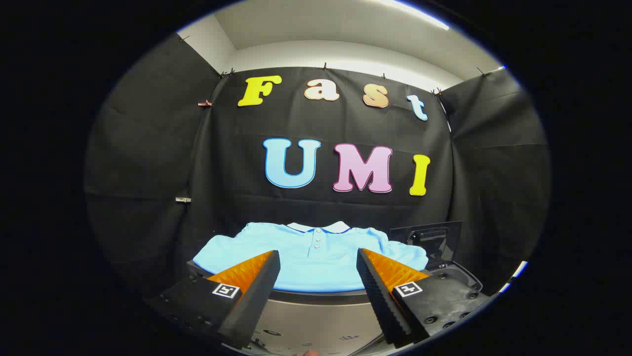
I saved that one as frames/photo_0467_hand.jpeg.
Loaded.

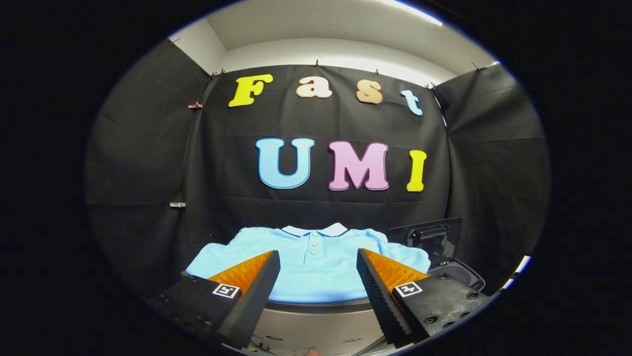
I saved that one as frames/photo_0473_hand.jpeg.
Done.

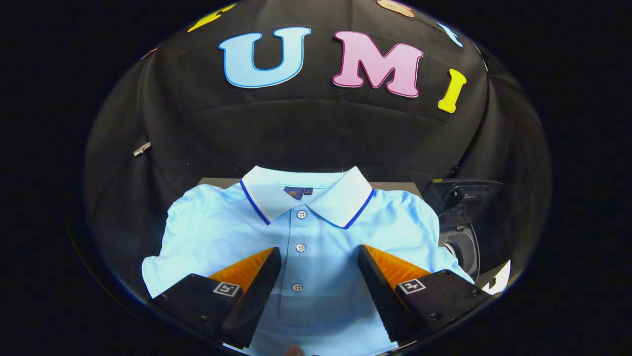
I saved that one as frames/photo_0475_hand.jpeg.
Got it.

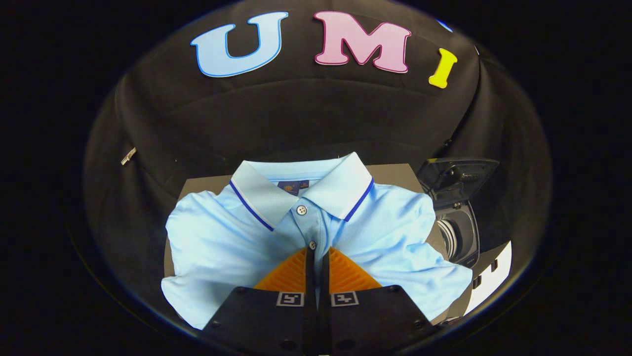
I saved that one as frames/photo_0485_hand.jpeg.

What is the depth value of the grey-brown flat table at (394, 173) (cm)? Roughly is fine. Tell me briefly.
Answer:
Looks like 22cm.
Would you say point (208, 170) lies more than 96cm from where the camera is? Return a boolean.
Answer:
false
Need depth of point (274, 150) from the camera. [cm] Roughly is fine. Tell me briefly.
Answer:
Roughly 69cm.
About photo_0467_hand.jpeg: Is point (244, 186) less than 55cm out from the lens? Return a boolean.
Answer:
false
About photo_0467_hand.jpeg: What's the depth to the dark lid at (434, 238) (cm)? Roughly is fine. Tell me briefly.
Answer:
Estimated at 46cm.
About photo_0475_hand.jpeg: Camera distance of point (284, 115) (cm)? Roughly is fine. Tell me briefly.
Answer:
Roughly 55cm from the viewpoint.
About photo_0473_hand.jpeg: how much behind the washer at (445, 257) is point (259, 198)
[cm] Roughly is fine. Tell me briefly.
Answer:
by 43cm
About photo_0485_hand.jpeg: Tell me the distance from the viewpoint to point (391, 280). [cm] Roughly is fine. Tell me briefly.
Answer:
Somewhere near 11cm.
